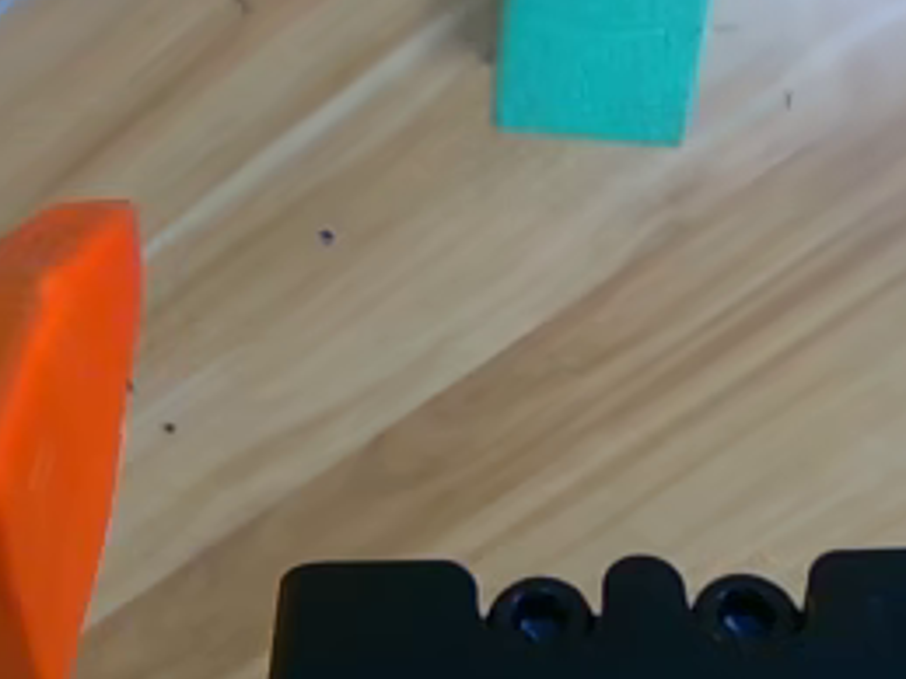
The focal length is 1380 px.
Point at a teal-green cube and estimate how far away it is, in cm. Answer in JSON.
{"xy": [603, 15], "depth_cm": 27.5}
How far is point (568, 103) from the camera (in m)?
0.282
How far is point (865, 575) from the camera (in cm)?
7.7
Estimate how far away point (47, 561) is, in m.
0.108
